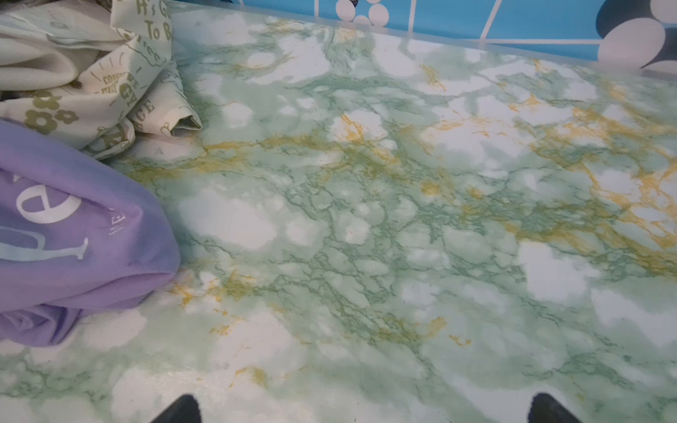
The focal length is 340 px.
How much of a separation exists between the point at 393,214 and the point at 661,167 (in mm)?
221

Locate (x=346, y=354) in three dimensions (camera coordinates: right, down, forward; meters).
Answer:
(0.006, 0.085, 0.213)

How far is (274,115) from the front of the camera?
0.323 meters

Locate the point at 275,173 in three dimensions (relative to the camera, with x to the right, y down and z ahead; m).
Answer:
(-0.051, -0.030, 0.289)

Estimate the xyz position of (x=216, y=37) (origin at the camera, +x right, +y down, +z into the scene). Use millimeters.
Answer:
(-133, -181, 390)

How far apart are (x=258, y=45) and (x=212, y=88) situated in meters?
0.073

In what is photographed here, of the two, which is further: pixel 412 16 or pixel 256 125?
pixel 412 16

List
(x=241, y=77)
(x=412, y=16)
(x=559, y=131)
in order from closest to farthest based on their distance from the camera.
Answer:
(x=559, y=131) → (x=241, y=77) → (x=412, y=16)

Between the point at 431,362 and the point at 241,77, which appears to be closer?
the point at 431,362

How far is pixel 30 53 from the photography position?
284mm

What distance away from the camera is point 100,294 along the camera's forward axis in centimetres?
22.8

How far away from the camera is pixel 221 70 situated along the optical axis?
0.361m

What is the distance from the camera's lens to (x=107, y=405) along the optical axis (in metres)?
0.214

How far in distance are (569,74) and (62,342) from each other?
463 millimetres

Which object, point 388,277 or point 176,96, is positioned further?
point 176,96

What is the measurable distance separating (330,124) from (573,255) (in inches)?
8.59

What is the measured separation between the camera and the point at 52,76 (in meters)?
0.299

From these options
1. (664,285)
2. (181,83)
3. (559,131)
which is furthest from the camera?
(181,83)

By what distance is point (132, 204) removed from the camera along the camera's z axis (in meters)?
0.228

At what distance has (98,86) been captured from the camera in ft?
0.982

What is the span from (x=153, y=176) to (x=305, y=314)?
0.178m

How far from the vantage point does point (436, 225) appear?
251 millimetres

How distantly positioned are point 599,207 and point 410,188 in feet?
0.467
